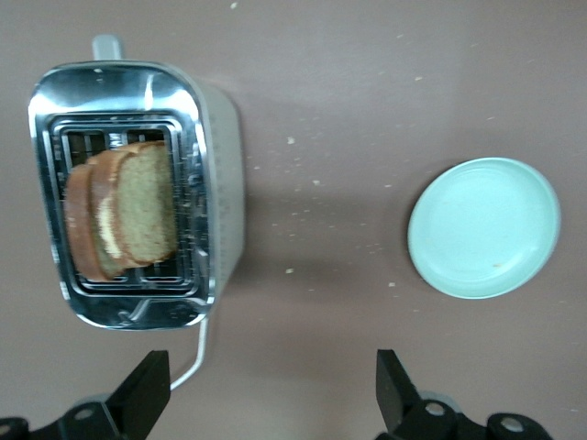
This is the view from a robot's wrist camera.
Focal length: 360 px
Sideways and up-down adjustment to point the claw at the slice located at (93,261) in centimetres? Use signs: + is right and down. [-15.3, -2.1]
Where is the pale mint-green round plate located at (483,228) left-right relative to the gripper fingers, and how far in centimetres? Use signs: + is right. 27.3
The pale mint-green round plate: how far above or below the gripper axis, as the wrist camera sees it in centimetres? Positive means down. -2.6
